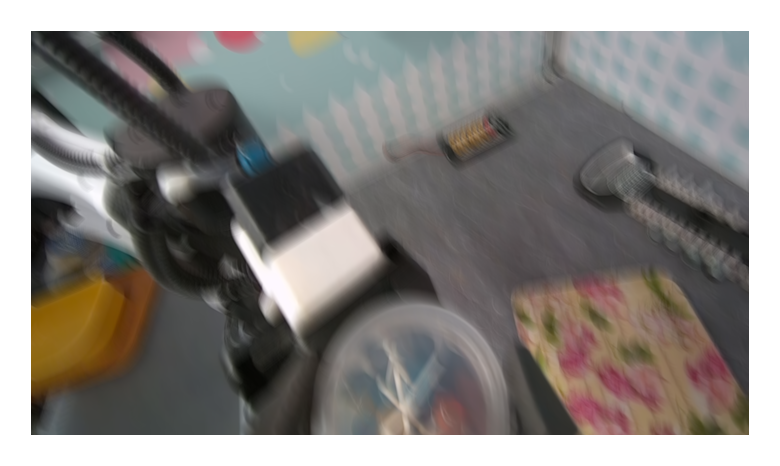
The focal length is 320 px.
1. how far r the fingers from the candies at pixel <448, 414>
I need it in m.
0.015 m
